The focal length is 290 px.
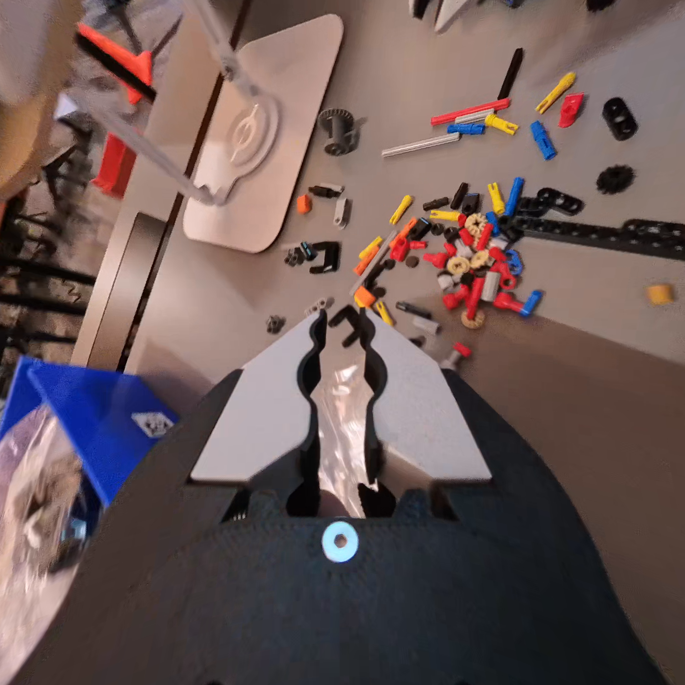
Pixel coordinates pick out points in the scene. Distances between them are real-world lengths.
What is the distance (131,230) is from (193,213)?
166mm

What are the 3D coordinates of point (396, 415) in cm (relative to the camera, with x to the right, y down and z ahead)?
(1.5, 2.0, 7.8)

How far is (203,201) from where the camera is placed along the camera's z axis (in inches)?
11.78

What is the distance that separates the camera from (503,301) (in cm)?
16.2

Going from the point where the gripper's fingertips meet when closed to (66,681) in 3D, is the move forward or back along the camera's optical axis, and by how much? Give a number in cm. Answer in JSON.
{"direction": "back", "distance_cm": 11.5}

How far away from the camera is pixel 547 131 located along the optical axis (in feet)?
0.549

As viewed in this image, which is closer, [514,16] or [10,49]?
[10,49]

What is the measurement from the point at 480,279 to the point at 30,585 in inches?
12.42

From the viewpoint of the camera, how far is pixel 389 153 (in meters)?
0.215

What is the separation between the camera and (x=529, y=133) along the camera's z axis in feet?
0.565

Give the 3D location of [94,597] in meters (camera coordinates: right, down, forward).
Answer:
(-0.040, 0.041, 0.046)

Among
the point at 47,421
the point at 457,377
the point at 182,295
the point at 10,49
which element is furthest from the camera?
the point at 182,295

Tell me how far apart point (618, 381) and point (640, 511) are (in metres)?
0.058

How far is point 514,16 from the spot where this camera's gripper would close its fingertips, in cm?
22.5

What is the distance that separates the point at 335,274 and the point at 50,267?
193.7 cm

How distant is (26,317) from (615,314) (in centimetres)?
482.1

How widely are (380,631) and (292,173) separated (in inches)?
11.89

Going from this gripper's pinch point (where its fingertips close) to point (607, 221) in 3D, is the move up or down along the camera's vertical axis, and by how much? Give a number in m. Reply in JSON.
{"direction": "up", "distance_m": 0.047}

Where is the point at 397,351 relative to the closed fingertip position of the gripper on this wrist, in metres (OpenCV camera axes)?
(0.020, 0.019, -0.049)

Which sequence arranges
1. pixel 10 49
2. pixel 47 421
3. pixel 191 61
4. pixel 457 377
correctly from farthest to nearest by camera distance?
1. pixel 191 61
2. pixel 47 421
3. pixel 10 49
4. pixel 457 377

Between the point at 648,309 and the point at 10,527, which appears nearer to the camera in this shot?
the point at 648,309

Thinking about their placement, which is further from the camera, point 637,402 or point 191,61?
point 191,61

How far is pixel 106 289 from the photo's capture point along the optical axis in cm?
44.8

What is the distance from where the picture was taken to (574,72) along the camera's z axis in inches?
6.44

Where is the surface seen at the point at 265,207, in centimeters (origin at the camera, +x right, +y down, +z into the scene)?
(-7.4, -13.1, 27.8)

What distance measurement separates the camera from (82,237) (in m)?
2.654

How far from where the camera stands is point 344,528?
51 millimetres
